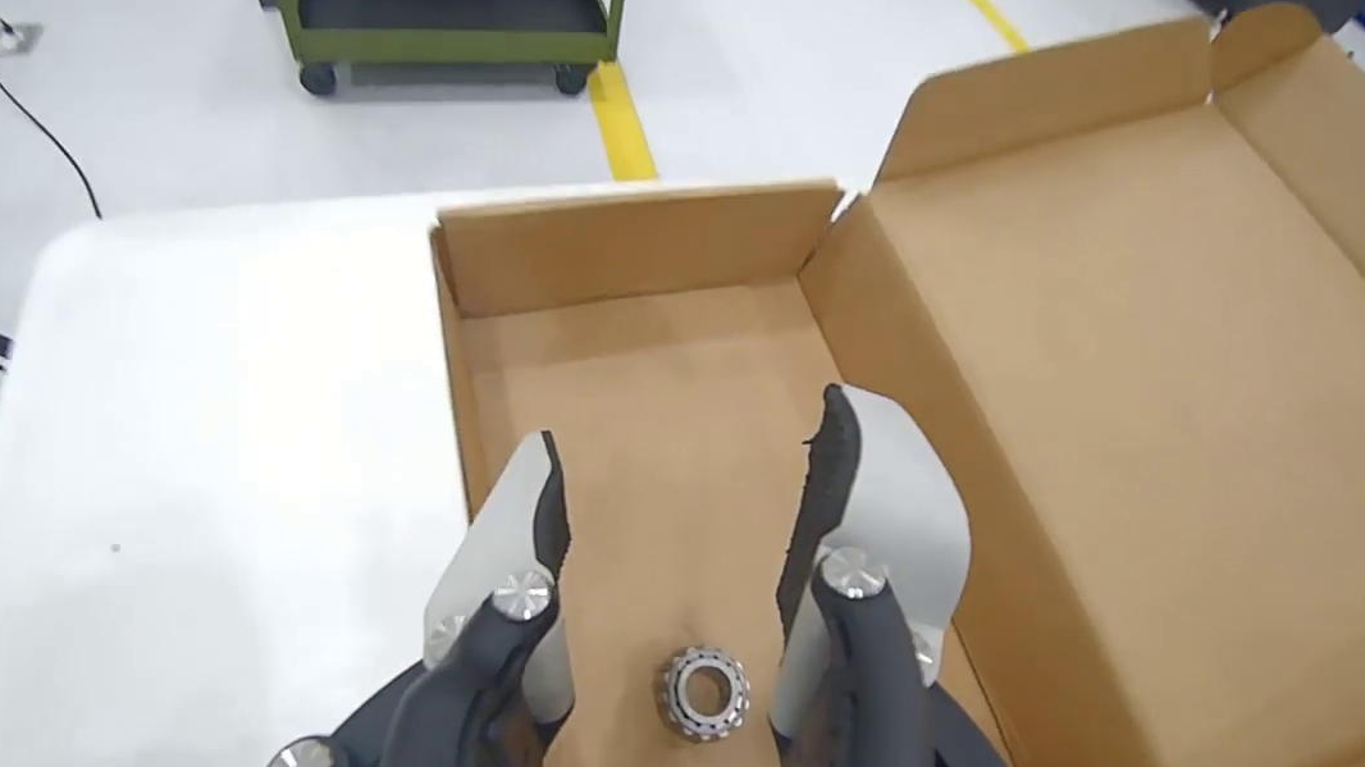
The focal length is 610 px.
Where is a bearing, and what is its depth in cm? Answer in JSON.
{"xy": [706, 695], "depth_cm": 25.1}
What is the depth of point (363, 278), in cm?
33.2
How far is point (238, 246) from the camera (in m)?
0.332
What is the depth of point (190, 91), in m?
1.212
